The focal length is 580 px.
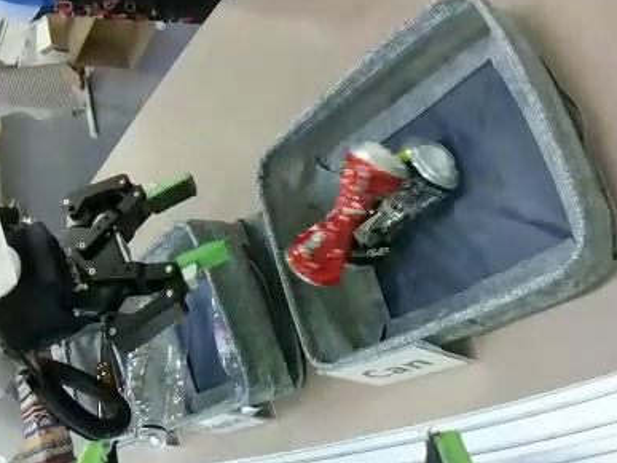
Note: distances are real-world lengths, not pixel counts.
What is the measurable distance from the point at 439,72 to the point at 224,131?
35.3 centimetres

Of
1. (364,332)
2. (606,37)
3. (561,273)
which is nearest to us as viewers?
(561,273)

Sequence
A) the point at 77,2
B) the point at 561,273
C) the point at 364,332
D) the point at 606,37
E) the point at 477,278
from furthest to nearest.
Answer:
the point at 77,2 > the point at 364,332 > the point at 477,278 > the point at 606,37 > the point at 561,273

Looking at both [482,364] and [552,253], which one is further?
[482,364]

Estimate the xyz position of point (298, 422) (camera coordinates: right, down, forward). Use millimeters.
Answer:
(-10, 225, 655)

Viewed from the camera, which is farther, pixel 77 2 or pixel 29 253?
pixel 77 2

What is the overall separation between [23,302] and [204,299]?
1.448 ft

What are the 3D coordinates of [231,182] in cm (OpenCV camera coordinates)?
(-10.0, -6.5, 74.7)

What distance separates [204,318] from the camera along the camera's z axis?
0.795 meters

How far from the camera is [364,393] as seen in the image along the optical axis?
57.8cm

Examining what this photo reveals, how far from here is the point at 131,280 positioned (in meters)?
0.391

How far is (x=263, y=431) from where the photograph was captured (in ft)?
2.325

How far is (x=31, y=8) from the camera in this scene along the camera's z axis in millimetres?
1437

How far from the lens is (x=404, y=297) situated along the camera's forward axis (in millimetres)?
531

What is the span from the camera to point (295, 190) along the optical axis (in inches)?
23.20

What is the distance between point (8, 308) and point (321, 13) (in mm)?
452

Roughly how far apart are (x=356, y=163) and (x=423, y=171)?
6.4 centimetres

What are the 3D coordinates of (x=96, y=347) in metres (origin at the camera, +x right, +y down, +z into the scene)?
(-0.418, 0.225, 1.062)

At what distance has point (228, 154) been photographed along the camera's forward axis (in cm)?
75.0

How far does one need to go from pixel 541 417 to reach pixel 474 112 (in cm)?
32.8

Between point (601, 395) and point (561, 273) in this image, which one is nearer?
point (561, 273)

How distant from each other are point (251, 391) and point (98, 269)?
259mm

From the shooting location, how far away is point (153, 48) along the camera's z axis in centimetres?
262.3
